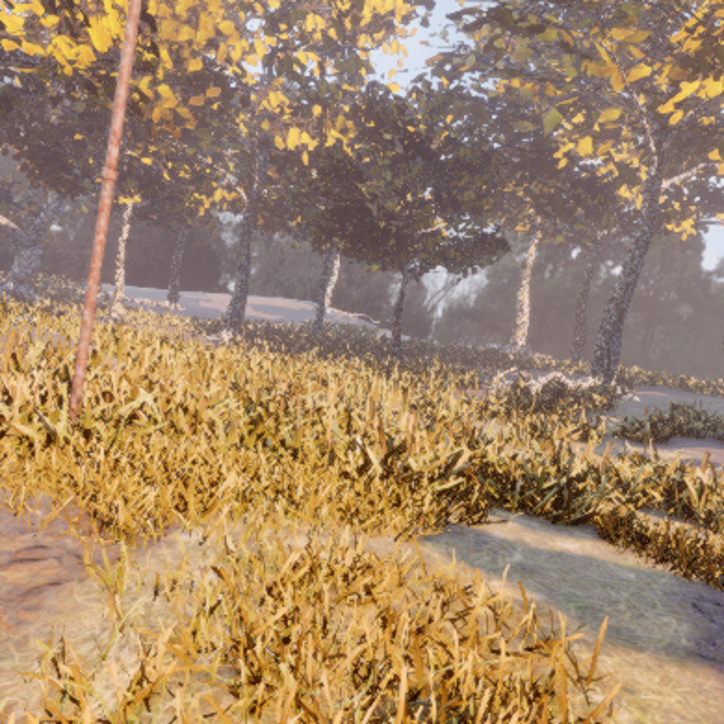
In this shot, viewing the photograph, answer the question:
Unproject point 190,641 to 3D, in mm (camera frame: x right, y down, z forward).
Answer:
(-1120, 1823, 3696)

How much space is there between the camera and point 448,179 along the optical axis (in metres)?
41.5

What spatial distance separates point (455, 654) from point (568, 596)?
279 centimetres

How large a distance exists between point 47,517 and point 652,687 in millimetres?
5703

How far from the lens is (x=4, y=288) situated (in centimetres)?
5924

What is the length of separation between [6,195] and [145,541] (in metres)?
71.9

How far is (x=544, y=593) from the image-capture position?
5893 mm

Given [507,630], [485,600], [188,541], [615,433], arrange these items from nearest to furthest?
[507,630] < [485,600] < [188,541] < [615,433]

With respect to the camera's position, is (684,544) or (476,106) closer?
(684,544)

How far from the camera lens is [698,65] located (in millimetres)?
28117

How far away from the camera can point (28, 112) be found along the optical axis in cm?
4647

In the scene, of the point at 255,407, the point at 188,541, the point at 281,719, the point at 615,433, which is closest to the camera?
the point at 281,719

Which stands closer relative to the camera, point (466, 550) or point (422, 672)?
point (422, 672)

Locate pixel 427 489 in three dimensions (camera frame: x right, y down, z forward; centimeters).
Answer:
(88, 176, 805)

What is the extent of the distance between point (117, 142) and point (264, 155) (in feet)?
155

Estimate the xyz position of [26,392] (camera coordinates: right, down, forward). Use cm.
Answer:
(-542, 52, 935)

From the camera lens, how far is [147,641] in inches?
155

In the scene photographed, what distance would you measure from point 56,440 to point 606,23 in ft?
95.8

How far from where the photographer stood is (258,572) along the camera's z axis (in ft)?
16.8

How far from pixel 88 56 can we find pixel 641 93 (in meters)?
39.9

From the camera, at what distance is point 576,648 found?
4752 millimetres

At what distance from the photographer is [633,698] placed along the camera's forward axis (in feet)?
13.6
